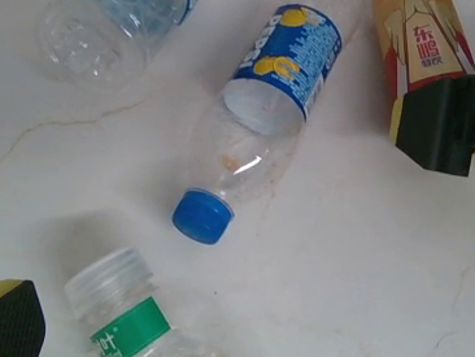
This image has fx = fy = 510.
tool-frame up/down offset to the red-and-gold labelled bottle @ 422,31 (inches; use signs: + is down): 1.5
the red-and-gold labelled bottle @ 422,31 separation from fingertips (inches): 12.8
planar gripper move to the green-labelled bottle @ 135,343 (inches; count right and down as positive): (-2.8, 4.9)
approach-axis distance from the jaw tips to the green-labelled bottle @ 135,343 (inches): 3.8
